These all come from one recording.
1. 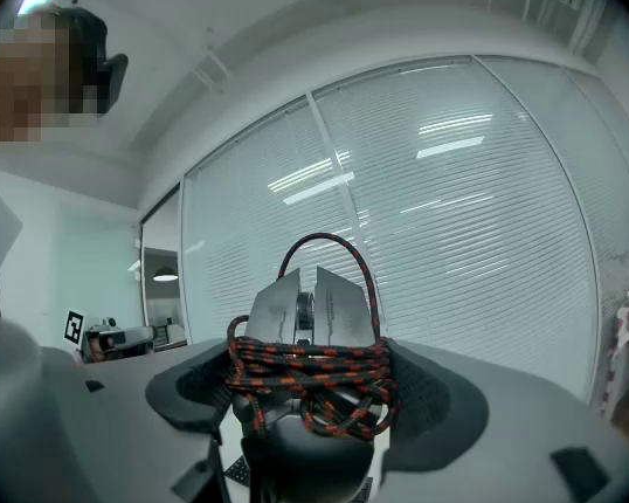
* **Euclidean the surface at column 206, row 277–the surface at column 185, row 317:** 347 mm.
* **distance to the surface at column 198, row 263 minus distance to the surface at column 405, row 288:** 367 mm.
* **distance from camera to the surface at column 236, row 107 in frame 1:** 1069 mm.
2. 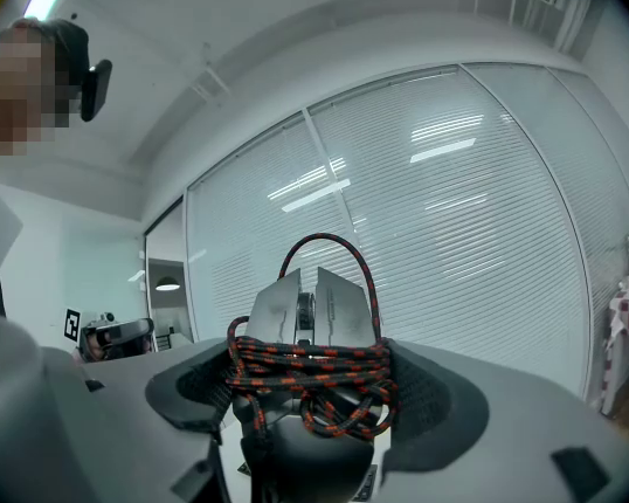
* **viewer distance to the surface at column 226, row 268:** 1013 mm.
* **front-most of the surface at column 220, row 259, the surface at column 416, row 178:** The surface at column 416, row 178.
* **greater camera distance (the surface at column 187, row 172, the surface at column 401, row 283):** The surface at column 187, row 172.
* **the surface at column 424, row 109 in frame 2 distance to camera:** 770 mm.
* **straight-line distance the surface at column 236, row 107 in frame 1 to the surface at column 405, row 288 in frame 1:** 1640 mm.
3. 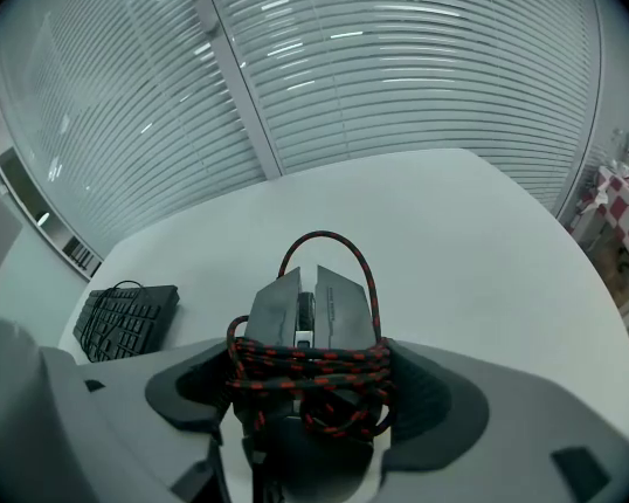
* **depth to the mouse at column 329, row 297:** 105 mm.
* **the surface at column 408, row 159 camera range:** 294 mm.
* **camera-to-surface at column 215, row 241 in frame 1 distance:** 972 mm.
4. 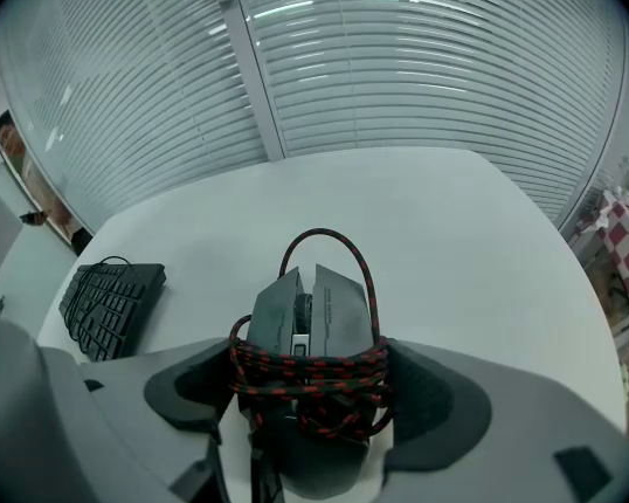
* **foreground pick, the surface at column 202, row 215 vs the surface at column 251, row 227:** The surface at column 251, row 227.
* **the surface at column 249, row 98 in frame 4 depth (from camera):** 259 mm.
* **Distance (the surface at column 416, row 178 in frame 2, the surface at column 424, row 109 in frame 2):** 503 mm.
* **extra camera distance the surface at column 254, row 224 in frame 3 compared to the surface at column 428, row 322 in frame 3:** 136 mm.
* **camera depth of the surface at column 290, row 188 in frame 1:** 856 mm.
